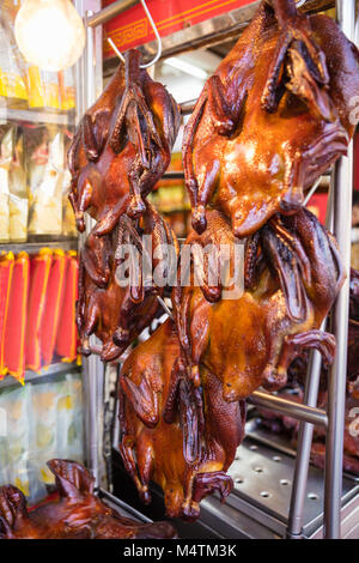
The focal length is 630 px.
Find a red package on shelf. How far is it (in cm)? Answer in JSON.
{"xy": [36, 307], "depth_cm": 130.9}
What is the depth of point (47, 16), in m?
1.07
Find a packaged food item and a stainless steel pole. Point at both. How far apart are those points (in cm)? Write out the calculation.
Packaged food item: pixel (17, 319), depth ≈ 127.4 cm
Stainless steel pole: pixel (305, 427), depth ≈ 98.3 cm
Difference in the image plane ≈ 54.4 cm
Depth difference = 127.4 - 98.3 = 29.1 cm
Straight-line distance = √(difference in the image plane² + depth difference²) = √(54.4² + 29.1²) = 61.7 cm
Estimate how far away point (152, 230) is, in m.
0.91
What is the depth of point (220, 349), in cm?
83.1
